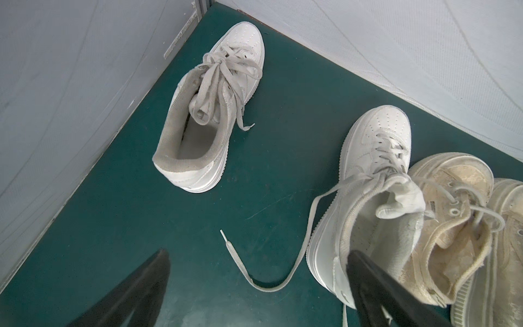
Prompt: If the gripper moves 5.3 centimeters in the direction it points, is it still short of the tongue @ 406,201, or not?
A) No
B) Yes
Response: B

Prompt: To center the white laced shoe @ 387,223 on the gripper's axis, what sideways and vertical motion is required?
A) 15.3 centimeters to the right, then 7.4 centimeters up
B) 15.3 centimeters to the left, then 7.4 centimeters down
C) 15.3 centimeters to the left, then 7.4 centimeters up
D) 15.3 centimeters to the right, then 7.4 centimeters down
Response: D

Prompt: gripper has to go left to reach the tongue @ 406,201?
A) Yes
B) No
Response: B

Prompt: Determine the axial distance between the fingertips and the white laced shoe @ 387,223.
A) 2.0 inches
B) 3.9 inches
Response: B

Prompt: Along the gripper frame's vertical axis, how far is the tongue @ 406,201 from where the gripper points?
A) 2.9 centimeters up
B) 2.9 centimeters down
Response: B

